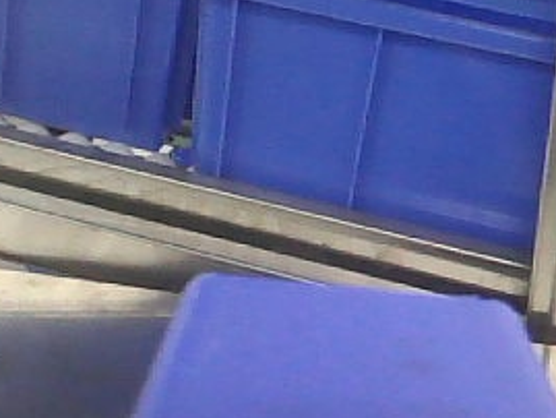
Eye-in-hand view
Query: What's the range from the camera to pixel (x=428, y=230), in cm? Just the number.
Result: 71.4
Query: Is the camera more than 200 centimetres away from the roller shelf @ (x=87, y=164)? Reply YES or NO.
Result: NO
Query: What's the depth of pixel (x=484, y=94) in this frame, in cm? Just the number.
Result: 67.4
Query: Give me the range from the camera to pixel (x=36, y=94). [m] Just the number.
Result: 0.828
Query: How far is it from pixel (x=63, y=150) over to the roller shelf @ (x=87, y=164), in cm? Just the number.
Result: 2.2
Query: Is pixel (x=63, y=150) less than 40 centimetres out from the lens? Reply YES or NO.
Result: NO
